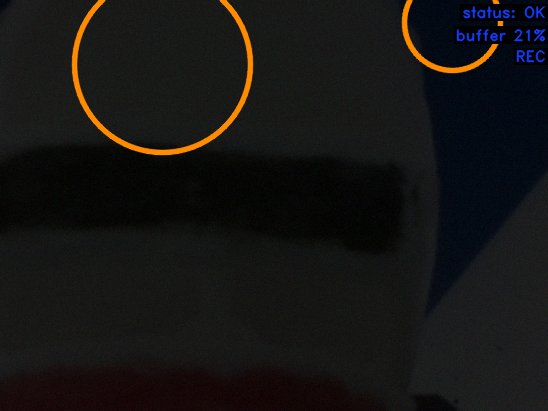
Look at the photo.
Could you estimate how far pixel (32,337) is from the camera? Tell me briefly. 9.1 cm, roughly.
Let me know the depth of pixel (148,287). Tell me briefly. Somewhere near 8.9 cm.
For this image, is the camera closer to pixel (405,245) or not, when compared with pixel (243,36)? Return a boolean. false
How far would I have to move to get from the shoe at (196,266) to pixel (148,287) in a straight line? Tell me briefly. Approximately 0.5 cm.
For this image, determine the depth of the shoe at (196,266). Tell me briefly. Roughly 9.0 cm.
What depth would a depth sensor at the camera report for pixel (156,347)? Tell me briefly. Looks like 8.7 cm.
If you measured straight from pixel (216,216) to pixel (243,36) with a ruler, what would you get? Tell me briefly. Straight line: 2.0 cm.
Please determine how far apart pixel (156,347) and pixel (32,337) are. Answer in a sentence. That's roughly 1.3 cm.
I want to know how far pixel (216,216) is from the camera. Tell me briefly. Estimated at 9.0 cm.
